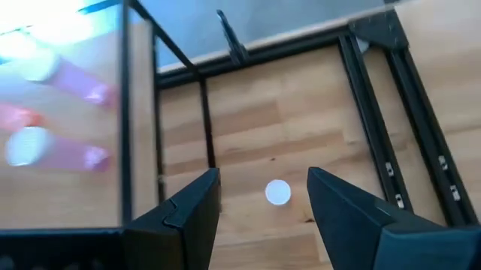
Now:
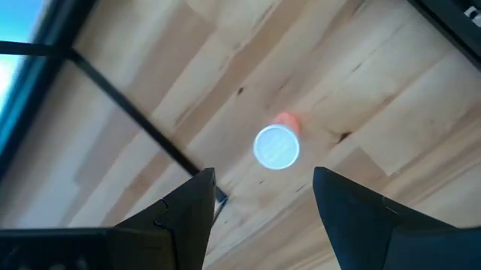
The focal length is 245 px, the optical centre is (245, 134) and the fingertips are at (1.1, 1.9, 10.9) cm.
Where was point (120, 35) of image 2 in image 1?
[233, 92]
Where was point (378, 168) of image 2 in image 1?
[317, 252]
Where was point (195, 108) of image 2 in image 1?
[242, 150]
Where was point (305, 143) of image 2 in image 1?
[286, 211]
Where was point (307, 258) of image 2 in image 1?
out of view
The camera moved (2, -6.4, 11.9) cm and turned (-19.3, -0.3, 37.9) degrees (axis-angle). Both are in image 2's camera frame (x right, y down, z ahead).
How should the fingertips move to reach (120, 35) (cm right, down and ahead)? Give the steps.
Match in image 1: (233, 92)
Lens distortion: small
Without the rotation = (233, 92) rotated by (19.3, 0.3, -37.9) degrees = (179, 24)
Shift in x = 179 - 120 = 59 px
Pixels from centre = 179 - 245 = -66 px
Depth = (focal length * move right - pixels from centre * move ahead) / shift = (245 * 2 - (-66) * 11.9) / 59 = (490 - (-785.4)) / 59 = 1275.4 / 59 = 21.6 cm
Right of the camera: about -11.1 cm
Down from the camera: about -8.9 cm
From the fingertips = (right, down, depth) - fingertips = (-11.1, -8.9, 21.6) - (1.1, 1.9, 10.9) = (-12.2, -10.8, 10.7) cm
Would the fingertips close on that exact spot? no
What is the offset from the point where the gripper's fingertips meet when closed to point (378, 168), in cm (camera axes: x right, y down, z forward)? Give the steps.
Match in image 1: (317, 252)
Lens distortion: small
Without the rotation = (317, 252) rotated by (19.3, 0.3, -37.9) degrees = (342, 104)
Shift in y = 104 - 168 = -64 px
Pixels from centre = 104 - 134 = -30 px
Depth = (focal length * move down - pixels from centre * move ahead) / shift = (245 * (-6.4) - (-30) * 11.9) / (-64) = (-1568 - (-357)) / (-64) = -1211 / (-64) = 18.9 cm
Right of the camera = (x - centre x) * depth / focal length = (378 - 245) * 18.9 / 245 = 10.3 cm
Down from the camera = (y - centre y) * depth / focal length = (168 - 134) * 18.9 / 245 = 2.6 cm
From the fingertips = (right, down, depth) - fingertips = (10.3, 2.6, 18.9) - (1.1, 1.9, 10.9) = (9.2, 0.7, 8.0) cm
Would the fingertips close on that exact spot? no
